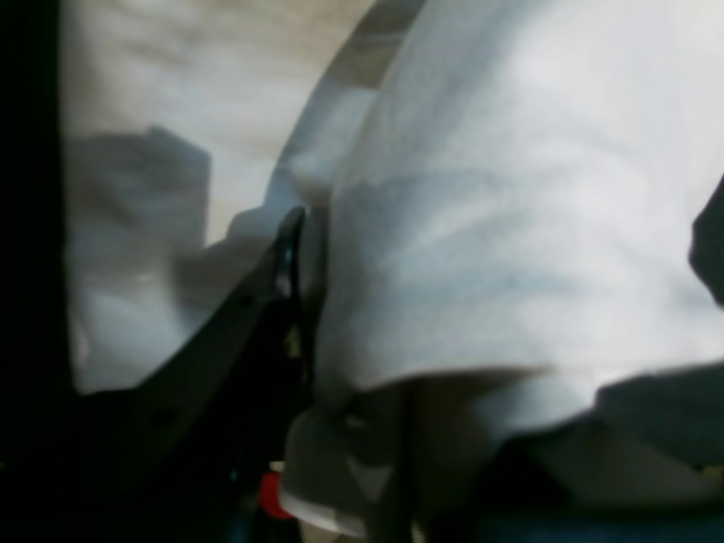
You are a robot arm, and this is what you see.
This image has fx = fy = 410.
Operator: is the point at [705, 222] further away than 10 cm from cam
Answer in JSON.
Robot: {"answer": true}
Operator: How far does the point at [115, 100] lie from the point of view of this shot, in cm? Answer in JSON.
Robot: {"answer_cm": 11.4}
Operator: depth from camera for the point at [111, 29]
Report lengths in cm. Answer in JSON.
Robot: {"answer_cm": 10.6}
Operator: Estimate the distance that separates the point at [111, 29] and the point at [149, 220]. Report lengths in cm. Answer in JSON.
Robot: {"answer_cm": 5.4}
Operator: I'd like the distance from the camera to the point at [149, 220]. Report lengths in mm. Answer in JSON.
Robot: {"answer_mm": 131}
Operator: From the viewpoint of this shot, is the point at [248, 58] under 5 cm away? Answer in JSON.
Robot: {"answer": false}
